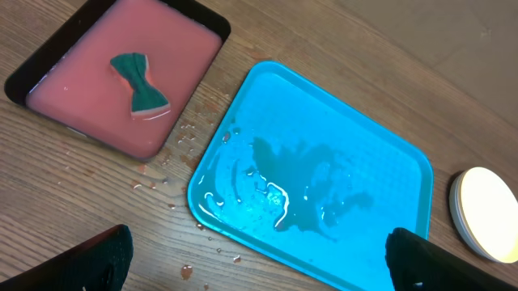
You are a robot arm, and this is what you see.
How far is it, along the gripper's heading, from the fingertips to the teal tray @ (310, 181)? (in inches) 11.5 in.
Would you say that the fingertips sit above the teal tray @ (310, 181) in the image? No.
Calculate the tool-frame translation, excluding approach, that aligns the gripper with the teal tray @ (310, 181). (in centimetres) Right: 8.3 cm, down: 17.0 cm.
